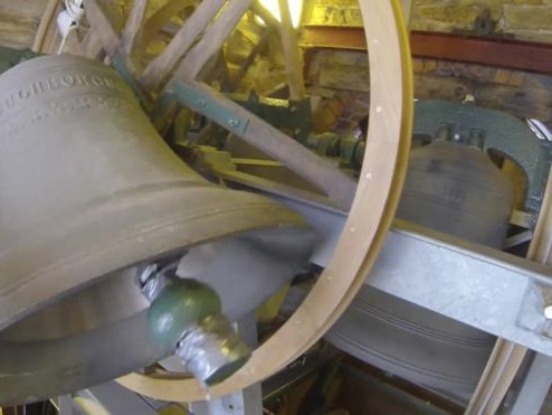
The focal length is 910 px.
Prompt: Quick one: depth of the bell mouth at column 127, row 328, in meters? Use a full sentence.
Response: The estimated depth of the bell mouth at column 127, row 328 from the camera is 2.19 m.

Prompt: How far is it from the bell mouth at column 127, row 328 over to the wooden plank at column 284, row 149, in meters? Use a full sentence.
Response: The bell mouth at column 127, row 328 and the wooden plank at column 284, row 149 sit about 0.61 m from each other.

